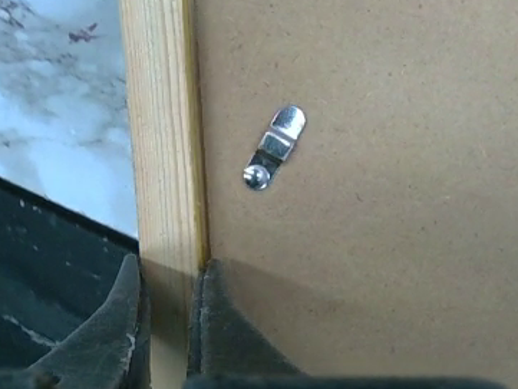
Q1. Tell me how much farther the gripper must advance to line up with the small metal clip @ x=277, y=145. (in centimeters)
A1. ~1.9 cm

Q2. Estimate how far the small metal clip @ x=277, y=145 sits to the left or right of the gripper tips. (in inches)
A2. 0.9 in right

